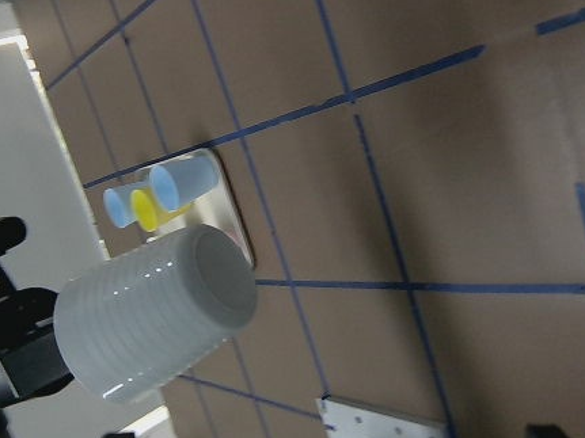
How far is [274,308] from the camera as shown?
1023mm

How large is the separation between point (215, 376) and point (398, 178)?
28.66 inches

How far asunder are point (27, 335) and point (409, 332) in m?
0.516

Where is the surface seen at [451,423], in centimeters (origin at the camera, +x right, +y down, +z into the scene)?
(20.3, 26.2, 81.0)

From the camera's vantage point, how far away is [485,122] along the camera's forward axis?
610 mm

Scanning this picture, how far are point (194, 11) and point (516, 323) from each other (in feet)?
1.929

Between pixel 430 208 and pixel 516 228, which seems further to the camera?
pixel 430 208

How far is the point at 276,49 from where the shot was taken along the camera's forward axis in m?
0.789

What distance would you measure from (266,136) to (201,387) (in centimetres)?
69.9

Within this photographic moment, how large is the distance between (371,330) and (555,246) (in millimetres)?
318

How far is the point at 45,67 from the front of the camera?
135.5 centimetres

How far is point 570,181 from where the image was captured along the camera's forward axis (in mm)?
569

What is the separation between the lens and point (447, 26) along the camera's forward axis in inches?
23.71

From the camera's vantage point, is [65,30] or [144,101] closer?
[144,101]

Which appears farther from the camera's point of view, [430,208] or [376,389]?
[376,389]

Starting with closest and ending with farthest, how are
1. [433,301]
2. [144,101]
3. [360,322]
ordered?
[433,301], [360,322], [144,101]

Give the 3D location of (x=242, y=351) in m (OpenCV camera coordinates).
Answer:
(-0.093, 0.246, 1.167)

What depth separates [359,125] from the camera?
735 millimetres

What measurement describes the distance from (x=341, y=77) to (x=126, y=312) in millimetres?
446

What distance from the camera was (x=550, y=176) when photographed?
1.910 feet

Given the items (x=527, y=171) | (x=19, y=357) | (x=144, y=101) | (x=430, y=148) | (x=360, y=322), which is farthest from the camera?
(x=144, y=101)

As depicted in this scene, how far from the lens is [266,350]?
1095 millimetres

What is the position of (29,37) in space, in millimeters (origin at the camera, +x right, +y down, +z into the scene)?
(-570, -394, 1350)
